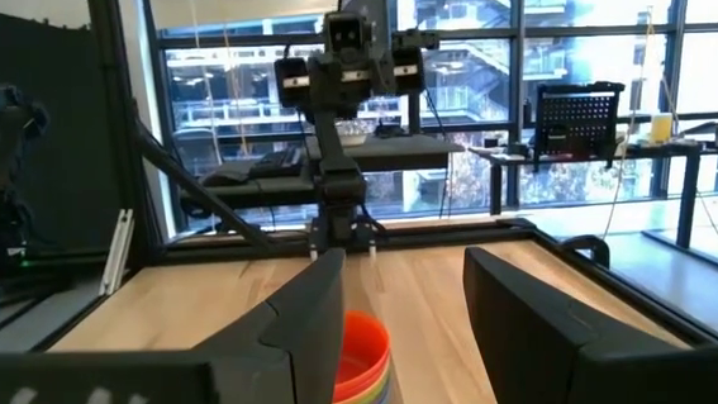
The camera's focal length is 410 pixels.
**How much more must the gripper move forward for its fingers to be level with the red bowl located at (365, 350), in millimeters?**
About 199 mm along the axis.

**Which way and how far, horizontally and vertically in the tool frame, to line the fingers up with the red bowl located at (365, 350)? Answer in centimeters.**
It's 1.6 cm left and 20.3 cm down.

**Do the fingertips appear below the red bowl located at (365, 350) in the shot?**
No.

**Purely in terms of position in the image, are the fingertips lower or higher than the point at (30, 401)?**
In the image, the fingertips appear higher than the point at (30, 401).

